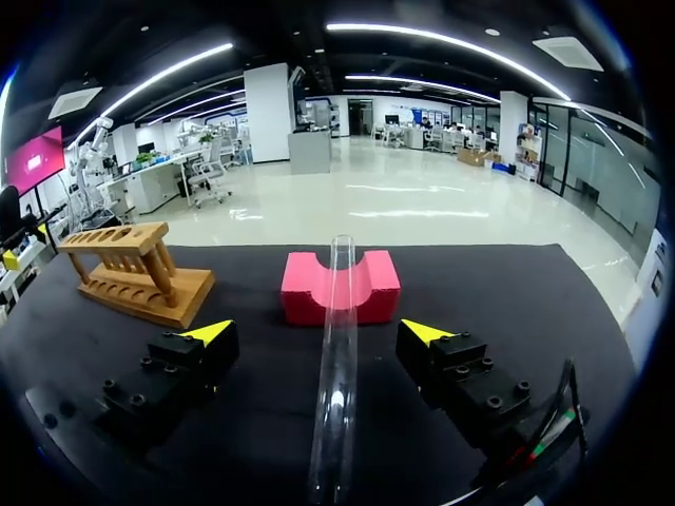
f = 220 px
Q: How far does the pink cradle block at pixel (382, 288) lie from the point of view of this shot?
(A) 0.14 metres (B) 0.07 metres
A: A
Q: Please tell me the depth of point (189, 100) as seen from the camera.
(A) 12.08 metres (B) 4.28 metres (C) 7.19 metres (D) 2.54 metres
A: B
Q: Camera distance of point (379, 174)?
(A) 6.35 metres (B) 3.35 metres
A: B
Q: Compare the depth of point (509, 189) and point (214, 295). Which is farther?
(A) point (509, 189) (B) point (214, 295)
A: A
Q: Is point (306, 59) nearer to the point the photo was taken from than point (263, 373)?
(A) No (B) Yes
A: A
